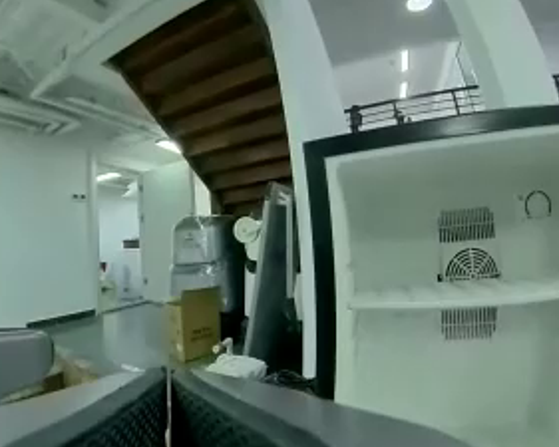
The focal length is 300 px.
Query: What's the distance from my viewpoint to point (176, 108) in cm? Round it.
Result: 344
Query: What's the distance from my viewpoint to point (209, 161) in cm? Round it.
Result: 421
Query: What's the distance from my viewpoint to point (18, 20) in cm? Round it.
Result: 191
